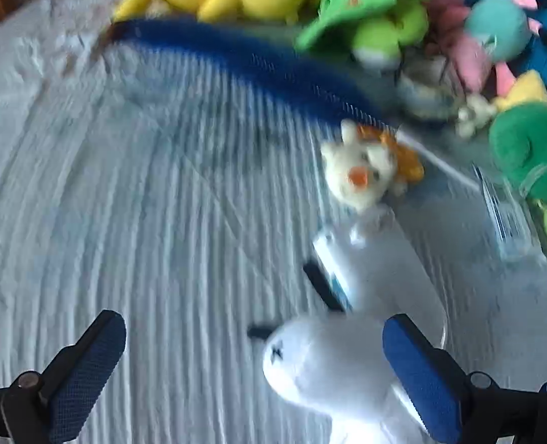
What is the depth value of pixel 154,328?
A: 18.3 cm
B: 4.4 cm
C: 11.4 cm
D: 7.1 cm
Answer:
A
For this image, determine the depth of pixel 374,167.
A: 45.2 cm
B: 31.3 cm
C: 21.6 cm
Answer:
C
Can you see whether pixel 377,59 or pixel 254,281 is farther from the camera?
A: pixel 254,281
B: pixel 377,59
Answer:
B
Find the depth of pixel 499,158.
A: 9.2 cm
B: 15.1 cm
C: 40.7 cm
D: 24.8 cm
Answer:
D
